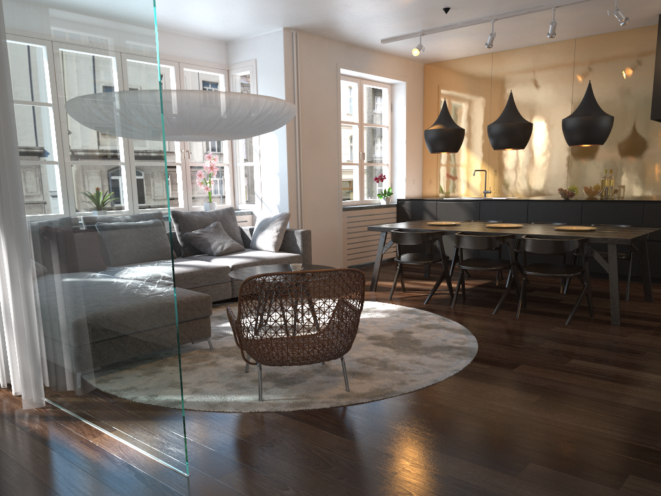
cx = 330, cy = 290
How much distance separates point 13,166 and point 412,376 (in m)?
2.35

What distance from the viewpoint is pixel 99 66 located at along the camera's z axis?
2.24 meters

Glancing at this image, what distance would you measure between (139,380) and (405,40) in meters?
5.83

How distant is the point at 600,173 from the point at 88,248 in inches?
249

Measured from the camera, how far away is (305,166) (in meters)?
6.66

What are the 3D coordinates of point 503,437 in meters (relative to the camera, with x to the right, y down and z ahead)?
(0.78, 0.66, 2.57)

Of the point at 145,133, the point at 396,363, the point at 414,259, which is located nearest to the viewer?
the point at 145,133

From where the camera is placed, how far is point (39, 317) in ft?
9.84

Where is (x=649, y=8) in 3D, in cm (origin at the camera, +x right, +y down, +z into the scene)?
(320, -283, 573)

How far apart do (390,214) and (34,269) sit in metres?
5.71

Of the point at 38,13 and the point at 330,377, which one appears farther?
the point at 330,377

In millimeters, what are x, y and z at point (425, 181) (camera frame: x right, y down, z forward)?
(1426, -1643, 8547)

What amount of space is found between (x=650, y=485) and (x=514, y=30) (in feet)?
18.8

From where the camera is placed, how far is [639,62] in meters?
6.50

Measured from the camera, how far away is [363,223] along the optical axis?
24.9 ft

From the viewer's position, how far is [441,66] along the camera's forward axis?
26.6ft

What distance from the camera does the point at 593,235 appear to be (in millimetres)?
4616

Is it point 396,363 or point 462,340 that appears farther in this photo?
point 462,340

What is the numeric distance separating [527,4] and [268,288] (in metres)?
3.84

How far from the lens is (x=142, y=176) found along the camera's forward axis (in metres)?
2.16

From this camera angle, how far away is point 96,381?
268 cm

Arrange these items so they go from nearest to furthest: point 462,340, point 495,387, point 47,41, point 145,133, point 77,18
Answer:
point 145,133 → point 77,18 → point 47,41 → point 495,387 → point 462,340

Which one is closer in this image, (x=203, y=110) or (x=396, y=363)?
(x=203, y=110)
